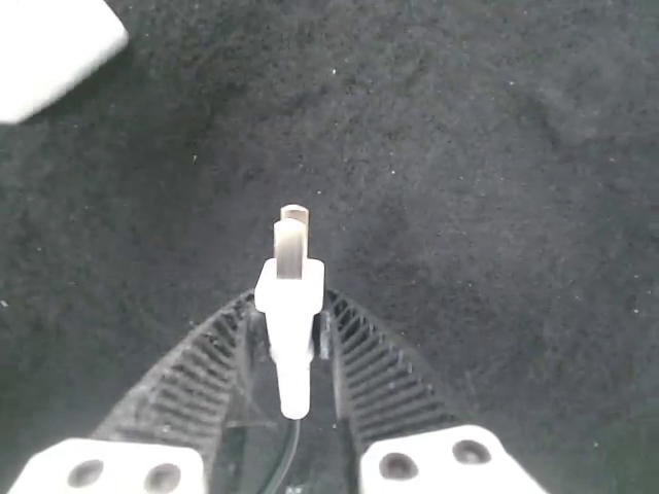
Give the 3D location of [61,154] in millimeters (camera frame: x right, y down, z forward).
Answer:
(-85, -28, 152)

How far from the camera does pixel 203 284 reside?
0.155 metres

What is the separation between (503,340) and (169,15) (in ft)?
0.499

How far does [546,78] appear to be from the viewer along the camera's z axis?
0.155 m

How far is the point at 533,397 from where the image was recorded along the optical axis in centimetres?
15.8

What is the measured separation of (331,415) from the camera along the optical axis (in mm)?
157

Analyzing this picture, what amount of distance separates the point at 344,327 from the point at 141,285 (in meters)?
0.078

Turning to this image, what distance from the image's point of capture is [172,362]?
3.73 inches

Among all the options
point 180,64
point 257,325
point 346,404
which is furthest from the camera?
point 180,64

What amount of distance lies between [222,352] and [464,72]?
118mm

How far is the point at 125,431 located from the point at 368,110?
0.116m

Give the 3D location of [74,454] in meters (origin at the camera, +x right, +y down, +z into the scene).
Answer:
(-0.039, 0.034, 0.074)

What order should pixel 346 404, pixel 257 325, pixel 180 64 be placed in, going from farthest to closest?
pixel 180 64 → pixel 257 325 → pixel 346 404

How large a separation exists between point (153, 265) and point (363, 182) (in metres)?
0.075

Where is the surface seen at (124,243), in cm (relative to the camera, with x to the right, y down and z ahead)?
(-6.5, 0.1, 15.4)

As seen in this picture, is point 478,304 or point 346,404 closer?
point 346,404

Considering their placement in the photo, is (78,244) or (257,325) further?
(78,244)

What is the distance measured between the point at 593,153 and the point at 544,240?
0.033m

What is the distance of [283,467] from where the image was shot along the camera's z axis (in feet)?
0.517

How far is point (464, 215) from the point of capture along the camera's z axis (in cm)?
15.6

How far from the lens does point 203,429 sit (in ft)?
0.270

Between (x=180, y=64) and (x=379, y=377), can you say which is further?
(x=180, y=64)

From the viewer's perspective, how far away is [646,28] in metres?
0.156
